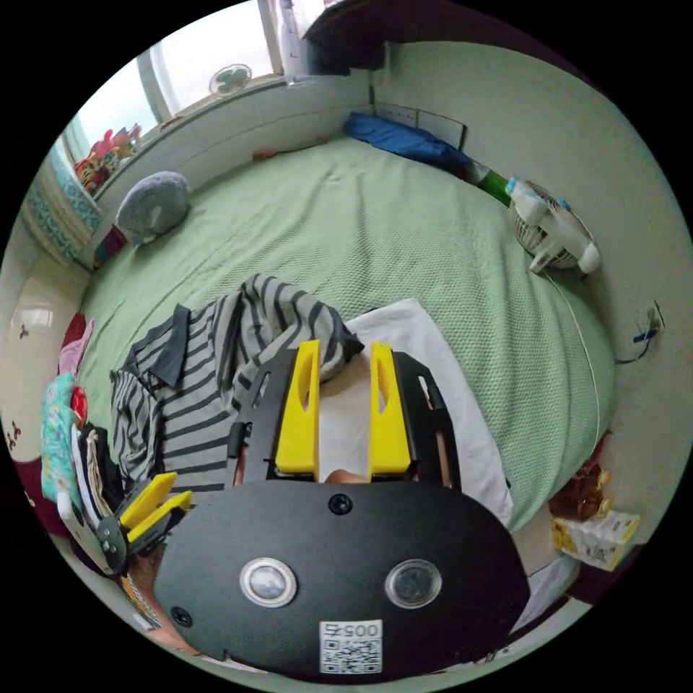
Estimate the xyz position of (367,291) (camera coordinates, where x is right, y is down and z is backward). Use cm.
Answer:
(2.9, -9.2, -31.0)

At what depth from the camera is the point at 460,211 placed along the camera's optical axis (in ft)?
1.203

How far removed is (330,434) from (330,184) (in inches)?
24.68

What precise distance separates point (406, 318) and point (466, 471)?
198 mm

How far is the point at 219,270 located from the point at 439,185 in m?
0.622

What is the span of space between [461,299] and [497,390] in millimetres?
151

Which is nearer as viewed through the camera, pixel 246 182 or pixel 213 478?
pixel 213 478

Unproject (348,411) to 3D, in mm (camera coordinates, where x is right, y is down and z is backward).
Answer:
(0, 62, -198)

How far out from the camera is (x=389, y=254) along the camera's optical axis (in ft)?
1.121

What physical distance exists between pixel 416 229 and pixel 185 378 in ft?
1.759

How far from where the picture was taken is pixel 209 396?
27.8 centimetres

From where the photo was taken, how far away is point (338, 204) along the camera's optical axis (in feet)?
1.357

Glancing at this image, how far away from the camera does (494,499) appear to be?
166mm

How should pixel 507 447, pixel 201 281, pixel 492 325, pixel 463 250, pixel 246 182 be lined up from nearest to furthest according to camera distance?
pixel 507 447
pixel 492 325
pixel 463 250
pixel 201 281
pixel 246 182

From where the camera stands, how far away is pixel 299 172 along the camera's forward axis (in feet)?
1.744

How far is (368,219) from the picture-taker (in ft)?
1.256

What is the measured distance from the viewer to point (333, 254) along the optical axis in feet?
1.138

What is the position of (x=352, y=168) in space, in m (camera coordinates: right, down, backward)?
(0.013, -0.589, -0.497)

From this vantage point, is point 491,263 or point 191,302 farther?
point 191,302

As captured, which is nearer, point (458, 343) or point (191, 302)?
point (458, 343)

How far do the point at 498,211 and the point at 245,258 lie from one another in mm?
646

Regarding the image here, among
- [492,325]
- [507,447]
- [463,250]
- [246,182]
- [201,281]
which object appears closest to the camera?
[507,447]

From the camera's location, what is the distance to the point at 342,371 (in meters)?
0.209
